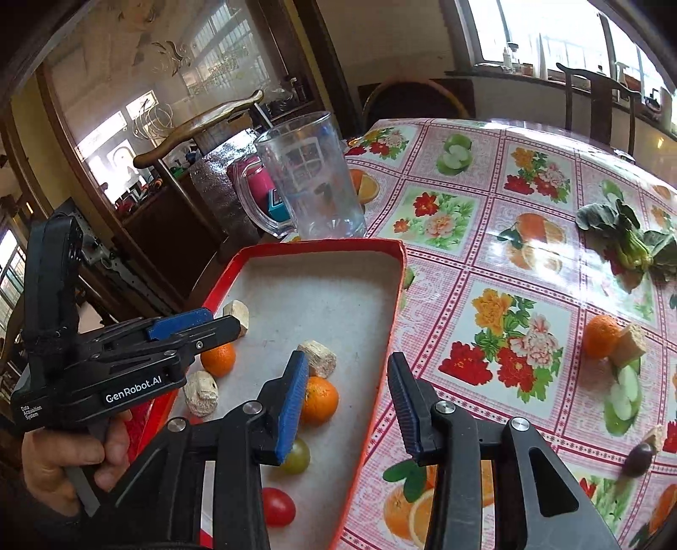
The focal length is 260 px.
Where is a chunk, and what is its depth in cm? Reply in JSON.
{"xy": [320, 358], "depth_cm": 18.9}
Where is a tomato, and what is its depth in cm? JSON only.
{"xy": [297, 461], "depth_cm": 14.5}
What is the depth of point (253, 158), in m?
0.230
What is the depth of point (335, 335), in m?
0.225
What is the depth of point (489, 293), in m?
0.208
